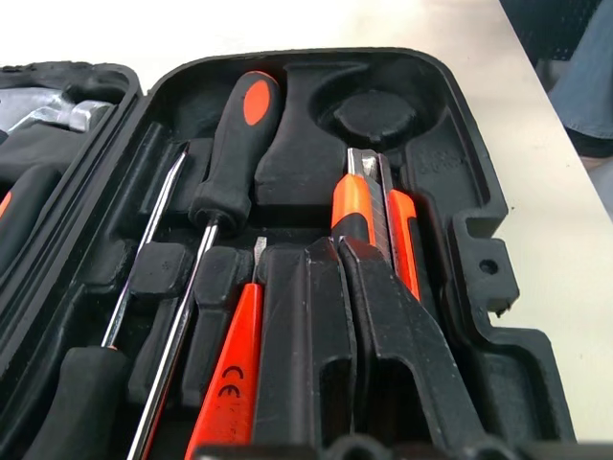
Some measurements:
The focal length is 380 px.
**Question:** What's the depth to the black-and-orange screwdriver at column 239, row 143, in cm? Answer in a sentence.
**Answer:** In camera coordinates, the black-and-orange screwdriver at column 239, row 143 has a depth of 15.4 cm.

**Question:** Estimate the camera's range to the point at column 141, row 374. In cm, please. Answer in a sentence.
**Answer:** In camera coordinates, the point at column 141, row 374 has a depth of 10.6 cm.

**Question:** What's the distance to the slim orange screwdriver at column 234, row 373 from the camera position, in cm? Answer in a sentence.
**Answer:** From where the picture was taken, the slim orange screwdriver at column 234, row 373 is about 10.0 cm away.

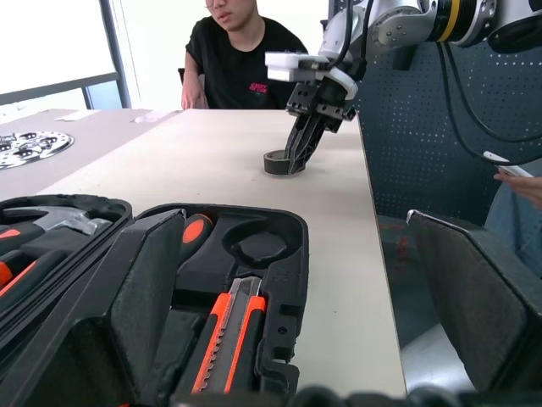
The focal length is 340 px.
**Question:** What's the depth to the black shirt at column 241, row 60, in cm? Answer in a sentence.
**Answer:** In camera coordinates, the black shirt at column 241, row 60 has a depth of 98.1 cm.

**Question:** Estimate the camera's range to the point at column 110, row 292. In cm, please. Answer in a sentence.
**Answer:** In camera coordinates, the point at column 110, row 292 has a depth of 6.0 cm.

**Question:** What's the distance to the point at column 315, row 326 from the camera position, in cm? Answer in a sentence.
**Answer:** From where the picture was taken, the point at column 315, row 326 is about 20.1 cm away.

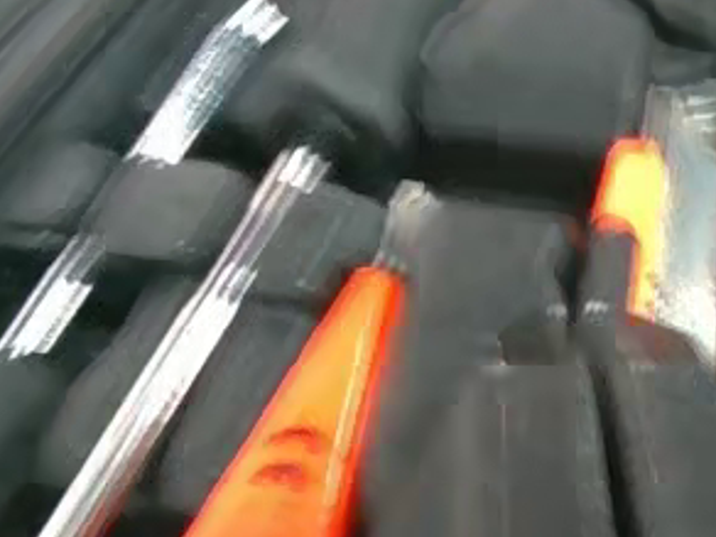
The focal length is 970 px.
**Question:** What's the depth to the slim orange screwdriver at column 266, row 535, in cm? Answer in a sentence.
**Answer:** In camera coordinates, the slim orange screwdriver at column 266, row 535 has a depth of 10.2 cm.

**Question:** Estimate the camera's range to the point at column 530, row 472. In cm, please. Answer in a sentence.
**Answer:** In camera coordinates, the point at column 530, row 472 has a depth of 6.8 cm.

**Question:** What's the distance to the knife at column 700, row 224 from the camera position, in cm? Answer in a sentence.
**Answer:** From where the picture was taken, the knife at column 700, row 224 is about 12.4 cm away.

